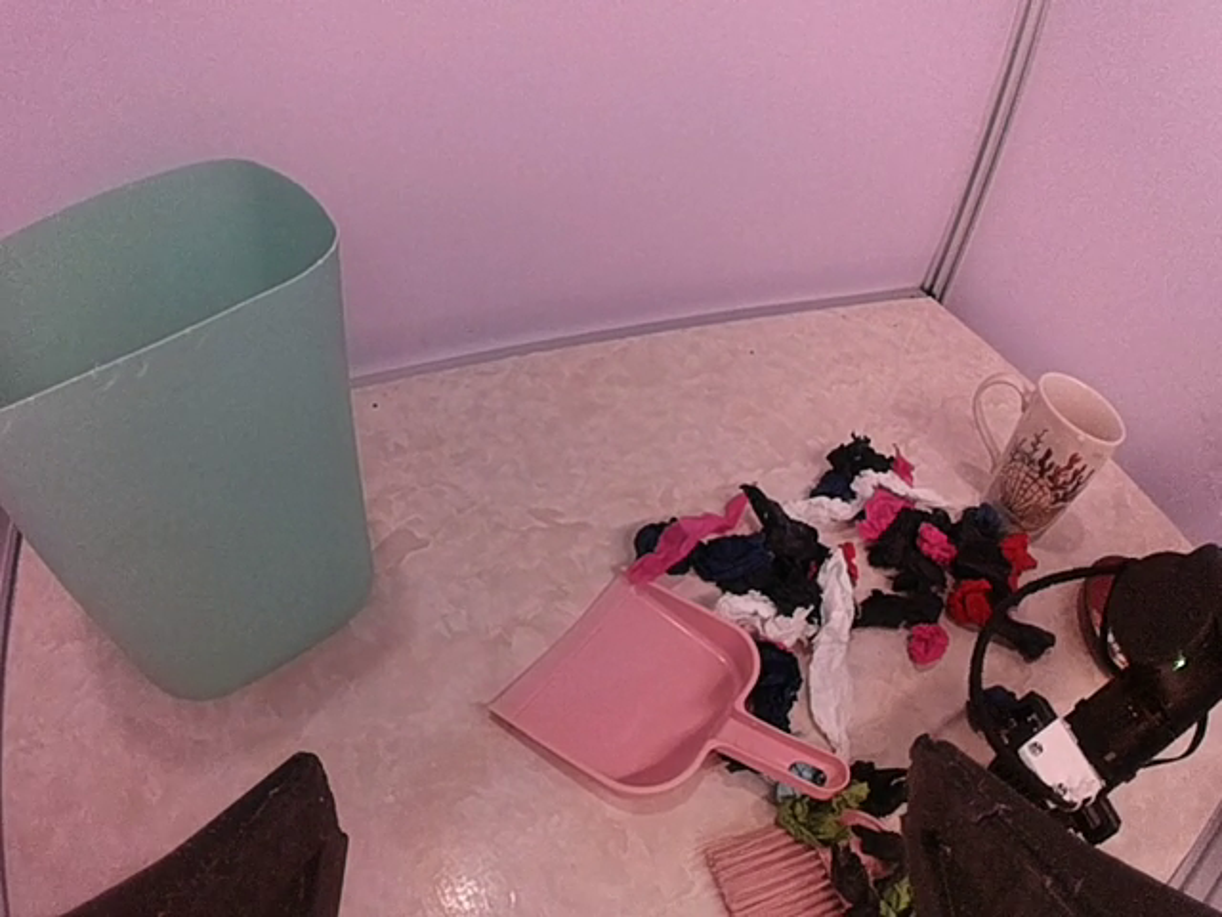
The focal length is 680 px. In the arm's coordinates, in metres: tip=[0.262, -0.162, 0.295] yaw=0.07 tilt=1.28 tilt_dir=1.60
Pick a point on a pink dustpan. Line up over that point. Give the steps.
Pink dustpan: pixel (638, 692)
Going straight down, the gripper lands: below the image
Error right in the image ≈ 0.052 m
Error up in the image ≈ 0.167 m
Image right, in the arm's axes = (cos(yaw), sin(yaw)) = (cos(0.07), sin(0.07)) = (0.998, 0.070)
Image up, in the arm's axes = (-sin(yaw), cos(yaw)) = (-0.070, 0.998)
Move = error right · image right + error up · image up = 0.052 · (0.998, 0.070) + 0.167 · (-0.070, 0.998) = (0.040, 0.170) m
Goal = tip + move = (0.262, -0.162) + (0.040, 0.170) = (0.302, 0.008) m
Length of the move = √(0.040² + 0.170²) = 0.175 m
Lined up already (within 0.02 m)? 0.175 ≥ 0.02, so no
